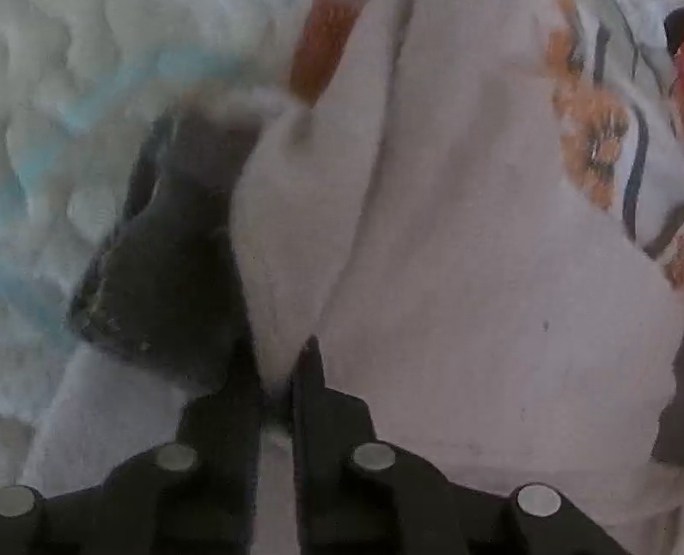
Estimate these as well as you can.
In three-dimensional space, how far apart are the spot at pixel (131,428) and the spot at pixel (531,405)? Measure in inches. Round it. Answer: 6 in.
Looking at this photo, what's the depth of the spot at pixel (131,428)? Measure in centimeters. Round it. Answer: 11 cm.
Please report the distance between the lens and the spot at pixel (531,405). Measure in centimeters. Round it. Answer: 20 cm.
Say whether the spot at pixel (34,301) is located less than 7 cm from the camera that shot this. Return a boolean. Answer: False
